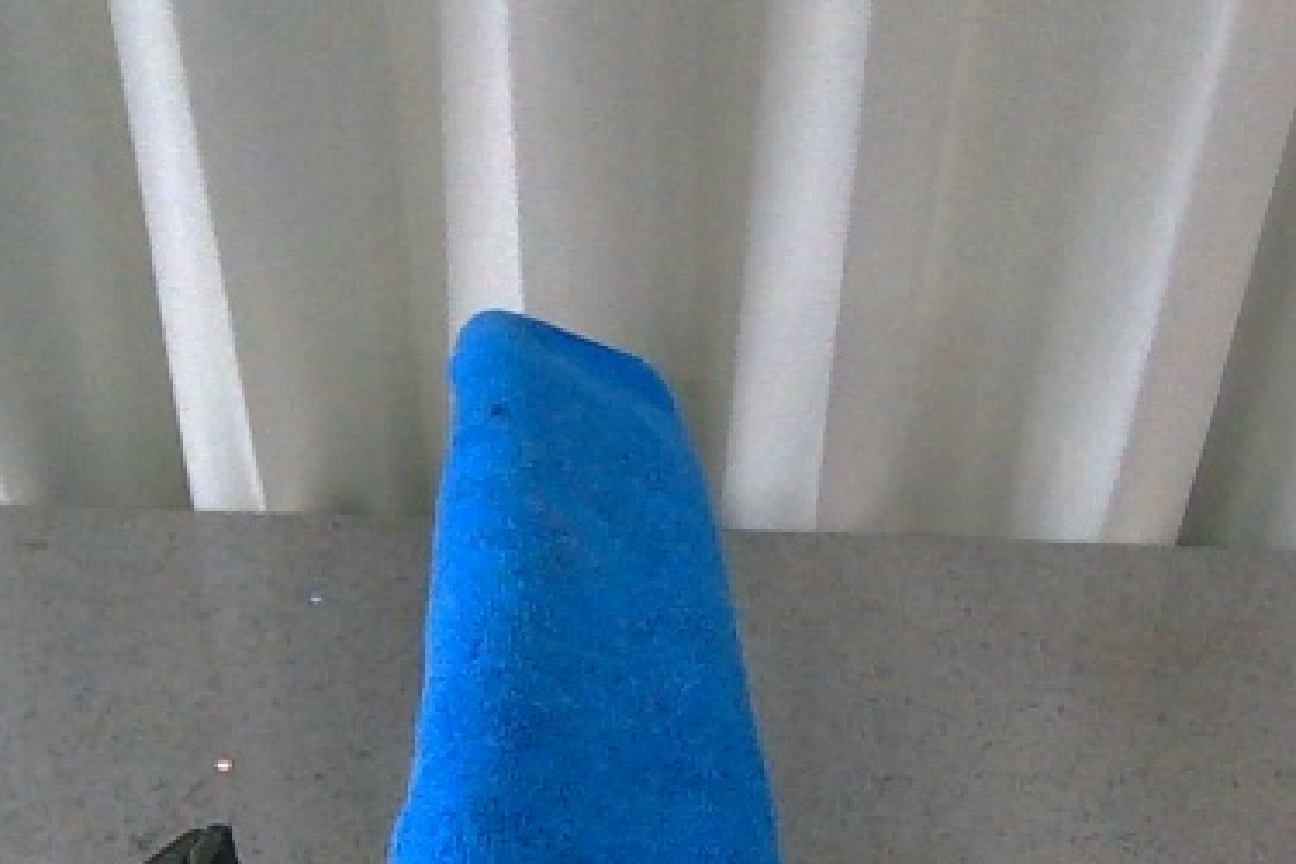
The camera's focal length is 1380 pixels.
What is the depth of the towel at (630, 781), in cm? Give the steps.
Real span: about 9.5 cm
Endpoints: (408, 778), (767, 783)
Apparent span = sqrt((767 - 408)^2 + (783 - 778)^2) = 359 px
Depth = focal length * real span / apparent span = 1380 * 9.5 / 359 = 36.5 cm
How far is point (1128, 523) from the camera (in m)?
0.737
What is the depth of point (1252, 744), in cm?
59.3
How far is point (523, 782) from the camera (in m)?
0.331
